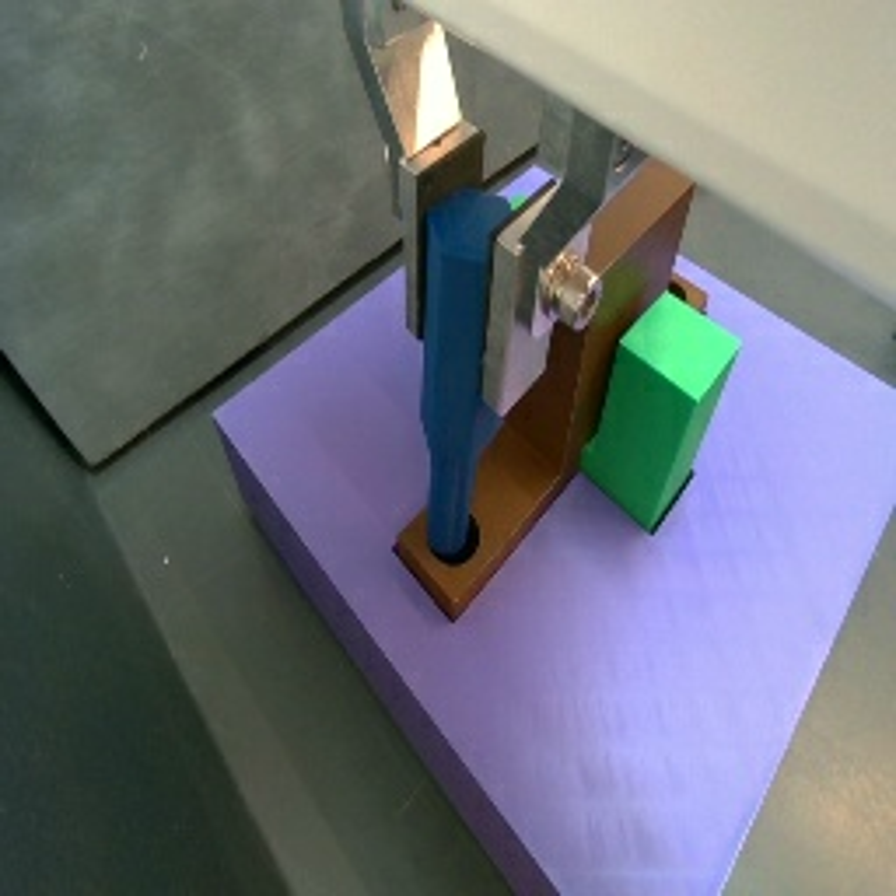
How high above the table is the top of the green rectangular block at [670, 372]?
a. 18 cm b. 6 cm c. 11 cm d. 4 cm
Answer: c
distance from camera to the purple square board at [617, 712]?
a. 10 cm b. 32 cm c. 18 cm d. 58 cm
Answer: c
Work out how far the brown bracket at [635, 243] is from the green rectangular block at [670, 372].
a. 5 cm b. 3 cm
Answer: b
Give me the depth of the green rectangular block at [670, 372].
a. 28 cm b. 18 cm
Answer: b
